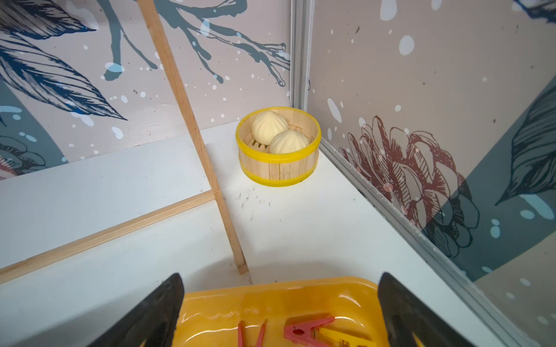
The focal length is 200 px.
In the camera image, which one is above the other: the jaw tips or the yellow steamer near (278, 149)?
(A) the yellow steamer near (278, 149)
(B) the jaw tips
(A)
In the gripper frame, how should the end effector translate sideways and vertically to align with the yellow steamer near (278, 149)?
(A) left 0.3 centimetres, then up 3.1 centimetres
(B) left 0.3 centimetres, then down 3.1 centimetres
(B)
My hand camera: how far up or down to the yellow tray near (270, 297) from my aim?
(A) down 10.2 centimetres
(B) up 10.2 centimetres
(A)
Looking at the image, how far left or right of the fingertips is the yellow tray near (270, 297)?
Left 0.9 centimetres.
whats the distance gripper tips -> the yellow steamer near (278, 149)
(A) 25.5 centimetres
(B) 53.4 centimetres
(A)
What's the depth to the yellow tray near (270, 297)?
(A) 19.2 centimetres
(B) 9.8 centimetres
(A)
